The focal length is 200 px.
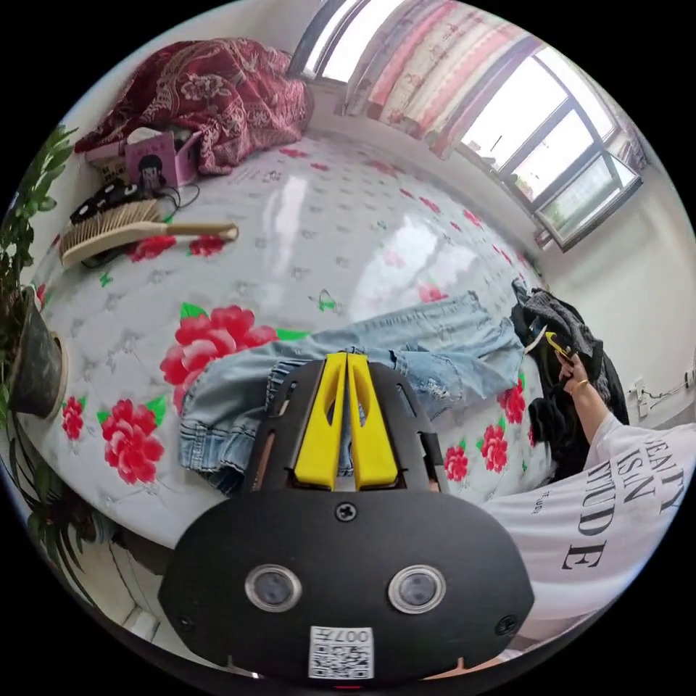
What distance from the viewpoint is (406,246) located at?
0.57m

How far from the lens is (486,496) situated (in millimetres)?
340

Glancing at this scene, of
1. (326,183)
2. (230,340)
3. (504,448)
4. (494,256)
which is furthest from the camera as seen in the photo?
(494,256)

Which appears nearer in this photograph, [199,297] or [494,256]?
[199,297]

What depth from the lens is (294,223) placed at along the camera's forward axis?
1.424 ft

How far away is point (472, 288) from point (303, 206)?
61.5cm

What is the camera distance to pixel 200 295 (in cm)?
28.9

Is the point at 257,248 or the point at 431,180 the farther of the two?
the point at 431,180

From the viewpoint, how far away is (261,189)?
1.474ft

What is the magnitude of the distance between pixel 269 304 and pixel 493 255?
4.008 feet

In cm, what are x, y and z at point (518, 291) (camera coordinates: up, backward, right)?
(32.5, -82.6, 88.8)

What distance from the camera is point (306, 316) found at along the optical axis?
350mm

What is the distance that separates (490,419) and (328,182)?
2.993ft

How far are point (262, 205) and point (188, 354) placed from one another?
1.398ft

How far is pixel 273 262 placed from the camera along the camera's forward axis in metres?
0.37

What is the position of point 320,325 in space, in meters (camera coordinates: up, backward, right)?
(0.050, -0.354, -0.053)

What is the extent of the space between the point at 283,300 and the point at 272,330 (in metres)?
0.07

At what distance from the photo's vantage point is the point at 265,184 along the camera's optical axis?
46.8cm

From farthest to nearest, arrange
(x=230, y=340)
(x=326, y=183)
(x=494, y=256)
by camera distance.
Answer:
(x=494, y=256) → (x=326, y=183) → (x=230, y=340)

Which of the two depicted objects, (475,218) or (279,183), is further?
(475,218)

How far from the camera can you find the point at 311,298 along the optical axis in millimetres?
369

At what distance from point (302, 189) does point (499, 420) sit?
0.89 m

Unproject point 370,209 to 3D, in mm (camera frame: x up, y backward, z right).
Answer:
(486, -588, 69)
